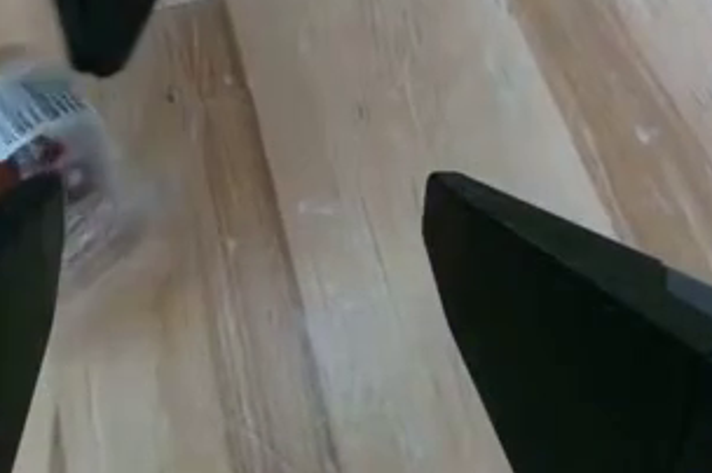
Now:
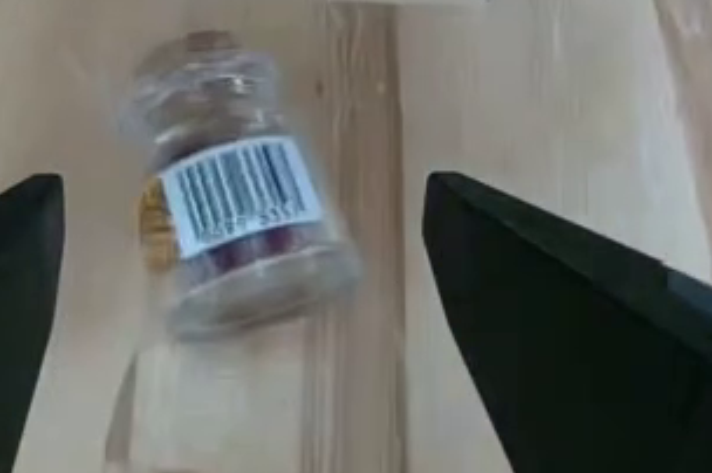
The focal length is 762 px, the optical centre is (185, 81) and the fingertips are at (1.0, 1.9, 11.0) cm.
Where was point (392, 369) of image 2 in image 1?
[299, 351]
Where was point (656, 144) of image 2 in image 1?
[500, 51]
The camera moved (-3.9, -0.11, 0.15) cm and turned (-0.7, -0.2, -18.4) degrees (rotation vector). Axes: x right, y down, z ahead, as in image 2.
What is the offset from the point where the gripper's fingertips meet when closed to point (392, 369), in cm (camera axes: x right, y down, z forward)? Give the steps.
Same point in image 1: (299, 351)
Lens distortion: small
With the camera's turn undone = (299, 351) rotated by (0.7, 0.2, 18.4) degrees = (212, 363)
Parallax in x = 212 - 392 = -180 px
Pixels from centre = 212 - 185 = 27 px
Depth = (focal length · move right - pixels from centre · move ahead) / parallax = (762 · (-3.9) - 27 · 0.15) / (-180) = (-2971.8 - 4.05) / (-180) = -2975.85 / (-180) = 16.5 cm
Right of the camera = (x - centre x) · depth / focal length = (392 - 185) · 16.5 / 762 = 4.5 cm
Down from the camera = (y - centre y) · depth / focal length = (369 - 81) · 16.5 / 762 = 6.2 cm
Offset = (right, down, depth) - fingertips = (4.5, 6.2, 16.5) - (1.0, 1.9, 11.0) = (3.5, 4.3, 5.5) cm
Between the fingers? no
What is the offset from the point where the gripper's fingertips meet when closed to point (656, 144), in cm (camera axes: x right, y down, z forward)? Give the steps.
Same point in image 1: (500, 51)
Lens distortion: small
With the camera's turn undone = (500, 51) rotated by (0.7, 0.2, 18.4) degrees = (498, 143)
Parallax in x = 498 - 656 = -158 px
Pixels from centre = 498 - 185 = 313 px
Depth = (focal length · move right - pixels from centre · move ahead) / parallax = (762 · (-3.9) - 313 · 0.15) / (-158) = (-2971.8 - 46.95) / (-158) = -3018.75 / (-158) = 19.1 cm
Right of the camera ≈ 12.0 cm
Down from the camera ≈ 1.6 cm
Offset = (right, down, depth) - fingertips = (12.0, 1.6, 19.1) - (1.0, 1.9, 11.0) = (11.0, -0.3, 8.1) cm
Between the fingers? no
